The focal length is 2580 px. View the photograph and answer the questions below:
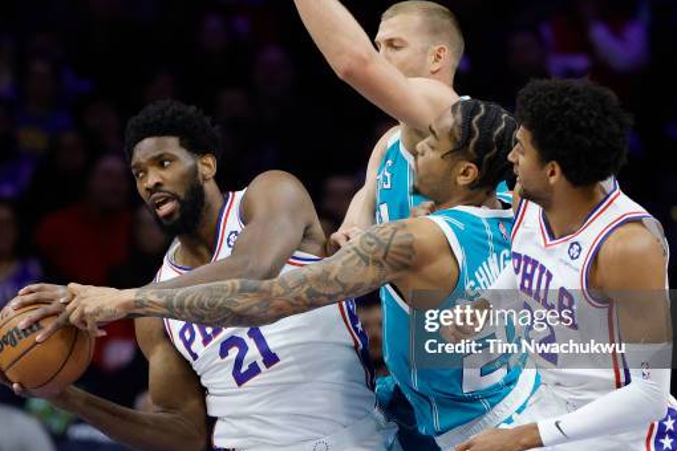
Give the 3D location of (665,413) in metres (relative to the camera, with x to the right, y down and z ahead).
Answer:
(1.03, 0.59, 8.15)

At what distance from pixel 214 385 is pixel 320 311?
49 centimetres

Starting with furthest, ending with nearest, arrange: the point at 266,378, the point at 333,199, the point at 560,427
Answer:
the point at 333,199 → the point at 266,378 → the point at 560,427

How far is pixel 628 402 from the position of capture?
7.93 metres

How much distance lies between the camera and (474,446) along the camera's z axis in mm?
7981

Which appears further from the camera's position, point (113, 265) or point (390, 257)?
point (113, 265)

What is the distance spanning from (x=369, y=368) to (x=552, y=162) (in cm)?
178

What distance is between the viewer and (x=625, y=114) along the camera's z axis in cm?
842

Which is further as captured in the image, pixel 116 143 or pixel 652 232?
pixel 116 143

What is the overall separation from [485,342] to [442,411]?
0.34 metres

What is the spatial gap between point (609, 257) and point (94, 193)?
386 inches

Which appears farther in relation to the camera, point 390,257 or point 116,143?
point 116,143

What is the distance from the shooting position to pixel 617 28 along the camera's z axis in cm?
1813

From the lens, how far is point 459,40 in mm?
10911

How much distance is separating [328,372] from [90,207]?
26.9ft

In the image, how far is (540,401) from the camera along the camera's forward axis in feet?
28.7

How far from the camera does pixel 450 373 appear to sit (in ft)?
29.1

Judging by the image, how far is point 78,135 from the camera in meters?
18.3

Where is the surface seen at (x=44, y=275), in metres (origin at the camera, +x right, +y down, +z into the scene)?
(-1.92, 0.33, 16.87)

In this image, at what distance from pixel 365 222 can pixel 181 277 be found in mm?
1859

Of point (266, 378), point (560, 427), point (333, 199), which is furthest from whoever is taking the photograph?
point (333, 199)

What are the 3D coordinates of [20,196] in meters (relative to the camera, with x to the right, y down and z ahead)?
(-2.22, -0.20, 18.01)

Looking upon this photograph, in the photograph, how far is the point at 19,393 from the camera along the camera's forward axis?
892cm
